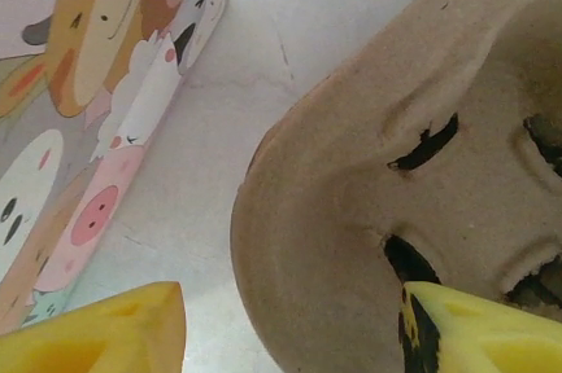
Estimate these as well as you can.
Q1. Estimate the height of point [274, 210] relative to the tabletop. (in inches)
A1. 5.4

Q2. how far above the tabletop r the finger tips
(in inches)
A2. 5.9

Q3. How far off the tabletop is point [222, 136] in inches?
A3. 0.0

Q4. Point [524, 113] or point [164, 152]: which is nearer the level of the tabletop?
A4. point [164, 152]

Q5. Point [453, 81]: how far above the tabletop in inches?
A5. 5.5

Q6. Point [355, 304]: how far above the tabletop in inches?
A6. 5.3

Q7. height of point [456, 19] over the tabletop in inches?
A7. 5.6

